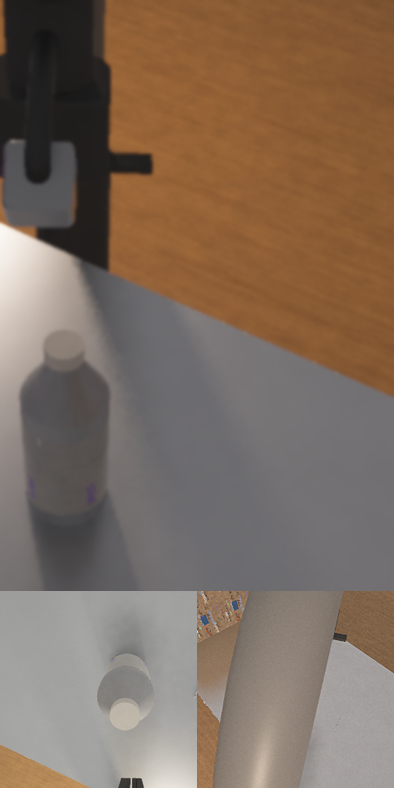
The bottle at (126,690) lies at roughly 9.8in from the camera.
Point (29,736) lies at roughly 18.1in from the camera.
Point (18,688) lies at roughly 17.0in from the camera.
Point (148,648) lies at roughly 15.1in from the camera.
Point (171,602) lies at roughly 14.2in from the camera.
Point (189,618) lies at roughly 14.3in from the camera.
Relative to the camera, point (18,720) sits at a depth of 17.8in.
